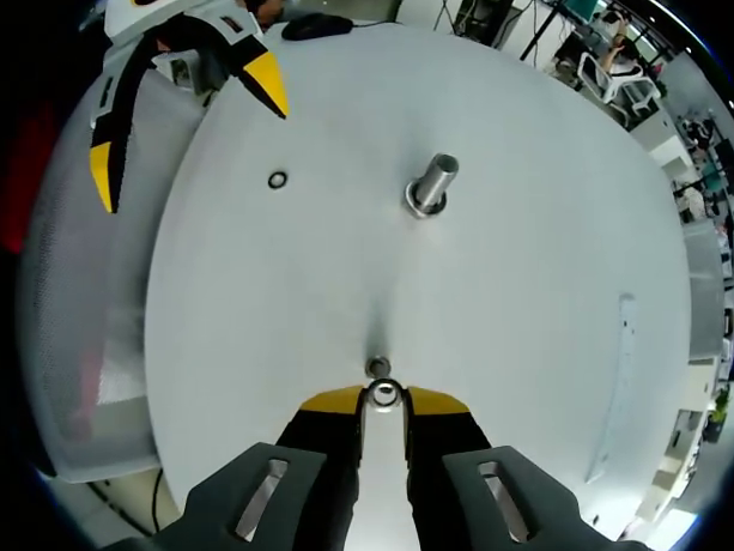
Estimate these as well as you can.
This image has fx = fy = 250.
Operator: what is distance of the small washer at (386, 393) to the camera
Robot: 5 inches
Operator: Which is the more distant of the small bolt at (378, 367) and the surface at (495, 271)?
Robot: The surface at (495, 271)
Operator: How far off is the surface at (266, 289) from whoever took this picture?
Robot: 8 inches
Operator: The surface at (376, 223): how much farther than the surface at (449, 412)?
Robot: 5 inches
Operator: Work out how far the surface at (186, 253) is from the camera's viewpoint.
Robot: 8 inches
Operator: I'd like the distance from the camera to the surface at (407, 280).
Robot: 8 inches
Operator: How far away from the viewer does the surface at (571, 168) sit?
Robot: 10 inches
